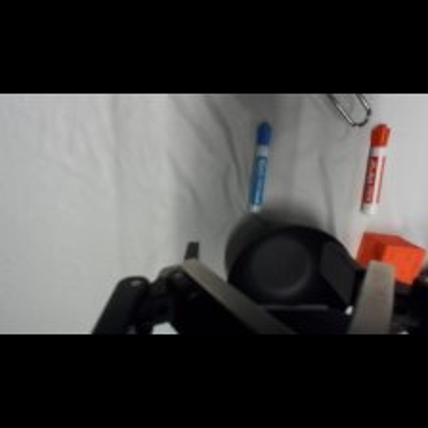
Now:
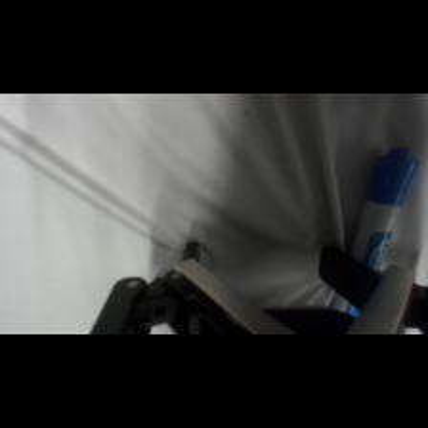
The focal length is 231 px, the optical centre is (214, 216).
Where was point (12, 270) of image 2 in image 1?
[162, 201]
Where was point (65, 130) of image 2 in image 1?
[188, 135]
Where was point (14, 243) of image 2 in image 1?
[164, 188]
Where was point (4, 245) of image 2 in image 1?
[160, 189]
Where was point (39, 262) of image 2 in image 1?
[175, 195]
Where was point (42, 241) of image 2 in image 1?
[177, 185]
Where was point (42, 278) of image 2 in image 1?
[176, 203]
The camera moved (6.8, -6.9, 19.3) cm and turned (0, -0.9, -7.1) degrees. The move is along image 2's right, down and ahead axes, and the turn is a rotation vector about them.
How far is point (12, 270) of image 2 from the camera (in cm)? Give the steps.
Same point in image 1: (162, 201)
Lens distortion: small
Corrected for the turn = (162, 201) rotated by (0, 0.9, 7.1) degrees = (168, 195)
Disparity in x = 168 - 12 = 156 px
Pixels from centre = 168 - 214 = -46 px
Depth = (focal length · move right - pixels from centre · move ahead) / disparity = (231 · 6.8 - (-46) · 19.3) / 156 = (1570.8 - (-887.8)) / 156 = 2458.6 / 156 = 15.8 cm
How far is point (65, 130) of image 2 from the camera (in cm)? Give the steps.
Same point in image 1: (188, 135)
Lens distortion: small
Corrected for the turn = (188, 135) rotated by (0, 0.9, 7.1) degrees = (202, 133)
Disparity in x = 202 - 65 = 137 px
Pixels from centre = 202 - 214 = -12 px
Depth = (focal length · move right - pixels from centre · move ahead) / disparity = (231 · 6.8 - (-12) · 19.3) / 137 = (1570.8 - (-231.6)) / 137 = 1802.4 / 137 = 13.2 cm
